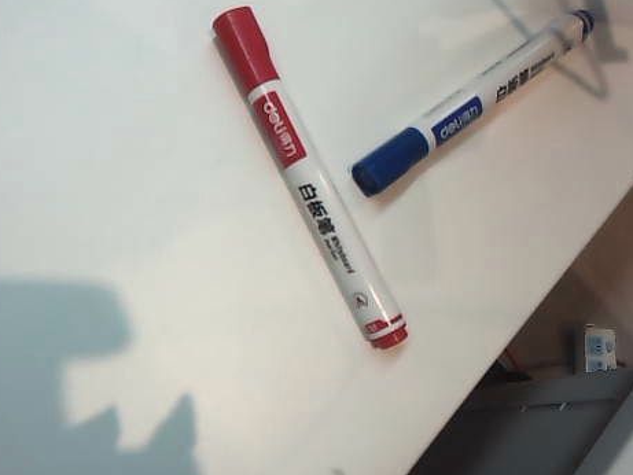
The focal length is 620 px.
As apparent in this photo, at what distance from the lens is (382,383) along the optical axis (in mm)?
245

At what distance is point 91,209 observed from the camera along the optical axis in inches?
8.93

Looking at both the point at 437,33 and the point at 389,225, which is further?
the point at 437,33

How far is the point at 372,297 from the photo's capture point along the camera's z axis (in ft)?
0.787

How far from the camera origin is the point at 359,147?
26.4 cm

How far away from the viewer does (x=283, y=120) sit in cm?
24.2

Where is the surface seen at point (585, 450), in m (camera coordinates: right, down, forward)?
(0.137, 0.109, 0.313)

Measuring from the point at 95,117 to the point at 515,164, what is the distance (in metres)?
0.180

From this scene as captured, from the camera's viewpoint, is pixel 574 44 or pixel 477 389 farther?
pixel 477 389

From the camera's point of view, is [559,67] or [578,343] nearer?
[559,67]

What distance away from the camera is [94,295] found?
0.221 metres

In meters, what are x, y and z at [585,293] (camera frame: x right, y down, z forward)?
(0.493, 0.102, 1.138)

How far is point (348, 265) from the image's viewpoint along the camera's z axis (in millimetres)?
240

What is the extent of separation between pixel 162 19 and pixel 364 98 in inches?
3.41

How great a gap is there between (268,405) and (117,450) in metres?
0.055

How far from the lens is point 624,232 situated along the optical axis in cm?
119.0

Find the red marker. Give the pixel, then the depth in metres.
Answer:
(309, 177), 0.241 metres
